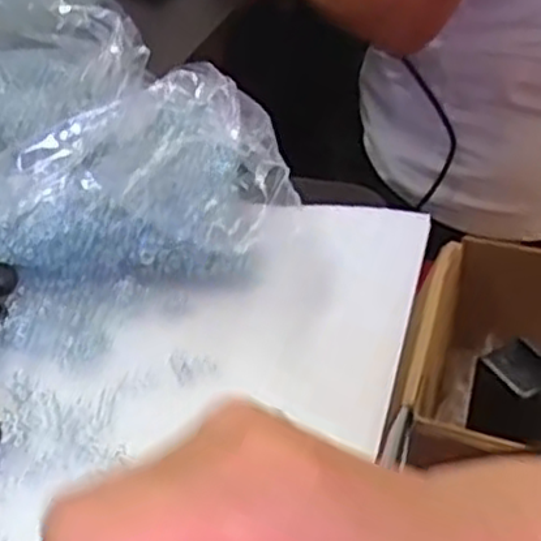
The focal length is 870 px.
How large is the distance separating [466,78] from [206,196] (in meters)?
0.45

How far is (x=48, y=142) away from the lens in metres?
0.42

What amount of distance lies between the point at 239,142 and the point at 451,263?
0.38m

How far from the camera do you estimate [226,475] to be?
0.20m

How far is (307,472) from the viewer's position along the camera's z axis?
0.20 m

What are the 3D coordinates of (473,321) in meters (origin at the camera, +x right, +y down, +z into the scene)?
(0.183, 0.045, 0.799)

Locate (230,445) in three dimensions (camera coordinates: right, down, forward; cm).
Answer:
(-1.0, 4.1, 20.7)

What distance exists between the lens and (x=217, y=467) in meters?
0.20

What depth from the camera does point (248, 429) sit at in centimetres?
21.0

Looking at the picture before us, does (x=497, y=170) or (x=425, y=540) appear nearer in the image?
(x=425, y=540)

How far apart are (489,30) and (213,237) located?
1.497 ft

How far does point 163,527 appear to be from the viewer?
0.20 m

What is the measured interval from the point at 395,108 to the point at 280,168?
47.5cm

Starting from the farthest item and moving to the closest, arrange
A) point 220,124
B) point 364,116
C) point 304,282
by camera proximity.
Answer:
point 364,116
point 304,282
point 220,124

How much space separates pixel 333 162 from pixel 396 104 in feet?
0.35

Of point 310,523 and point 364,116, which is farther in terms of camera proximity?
point 364,116

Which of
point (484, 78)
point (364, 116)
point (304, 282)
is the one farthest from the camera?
point (364, 116)

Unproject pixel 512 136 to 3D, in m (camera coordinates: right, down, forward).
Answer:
(0.230, -0.128, 0.836)

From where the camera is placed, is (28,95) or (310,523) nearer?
(310,523)

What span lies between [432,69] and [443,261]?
7.76 inches

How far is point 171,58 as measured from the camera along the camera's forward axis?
3.059ft

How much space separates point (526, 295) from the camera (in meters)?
0.77

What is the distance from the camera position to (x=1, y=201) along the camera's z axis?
440 mm
